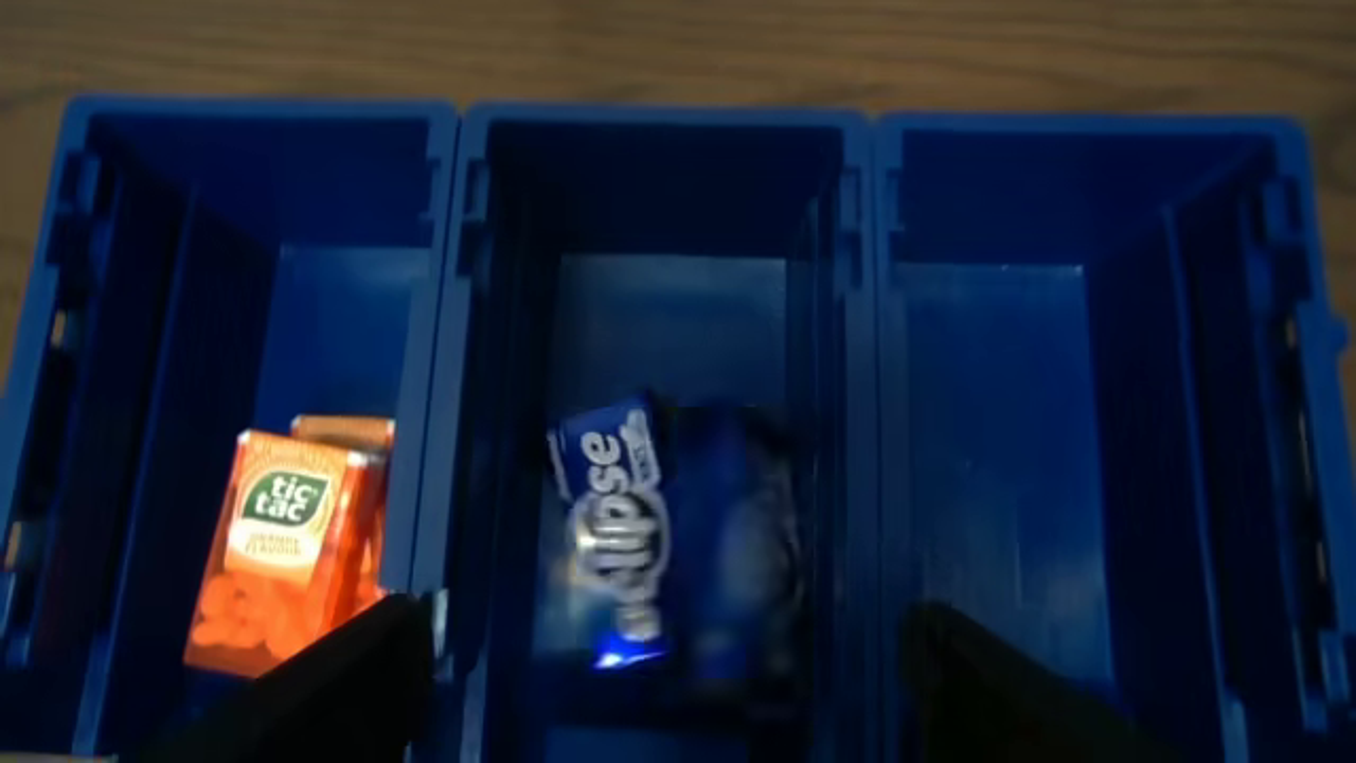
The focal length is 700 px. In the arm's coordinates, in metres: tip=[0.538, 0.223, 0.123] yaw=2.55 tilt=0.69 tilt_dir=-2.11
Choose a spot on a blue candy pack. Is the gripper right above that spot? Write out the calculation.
Blue candy pack: at (645, 539)
Where the gripper would land: (689, 564)
Error right in the image ≈ -0.012 m
Error up in the image ≈ 0.007 m
Image right, in the arm's axes = (cos(yaw), sin(yaw)) = (cos(2.55), sin(2.55)) = (-0.830, 0.558)
Image up, in the arm's axes = (-sin(yaw), cos(yaw)) = (-0.558, -0.830)
Move = error right × image right + error up × image up = -0.012 × (-0.830, 0.558) + 0.007 × (-0.558, -0.830) = (0.006, -0.013) m
New position = tip + move = (0.538, 0.223) + (0.006, -0.013) = (0.544, 0.210) m
Length of the move = √(0.006² + (-0.013)²) = 0.014 m
Lined up (within 0.02 m)? 0.014 < 0.02, so yes
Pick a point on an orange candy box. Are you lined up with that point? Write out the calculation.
Orange candy box: at (280, 545)
Where the gripper would land: (689, 564)
Error right in the image ≈ -0.108 m
Error up in the image ≈ 0.002 m
Image right, in the arm's axes = (cos(yaw), sin(yaw)) = (cos(2.55), sin(2.55)) = (-0.830, 0.558)
Image up, in the arm's axes = (-sin(yaw), cos(yaw)) = (-0.558, -0.830)
Move = error right × image right + error up × image up = -0.108 × (-0.830, 0.558) + 0.002 × (-0.558, -0.830) = (0.089, -0.062) m
New position = tip + move = (0.538, 0.223) + (0.089, -0.062) = (0.627, 0.161) m
Length of the move = √(0.089² + (-0.062)²) = 0.108 m
Lined up (within 0.02 m)? 0.108 ≥ 0.02, so no
